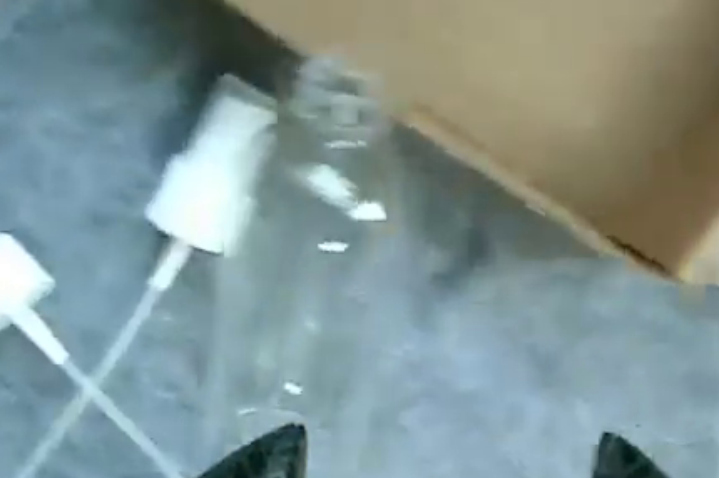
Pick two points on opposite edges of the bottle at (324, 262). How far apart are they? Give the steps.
Physical span ≈ 4.3 cm
Edge pixels: (226, 252), (383, 268)
Span in pixels = sqrt((383 - 226)^2 + (268 - 252)^2) = 158 px
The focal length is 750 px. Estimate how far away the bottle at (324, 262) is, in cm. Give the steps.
Distance from the camera = focal length * physical span / span in pixels = 750 * 4.3 / 158 = 20.4 cm
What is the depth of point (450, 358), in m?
0.213
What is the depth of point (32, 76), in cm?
19.1
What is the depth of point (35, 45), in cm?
19.0
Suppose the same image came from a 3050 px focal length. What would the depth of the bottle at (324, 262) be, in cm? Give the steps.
Distance from the camera = focal length * physical span / span in pixels = 3050 * 4.3 / 158 = 83.0 cm
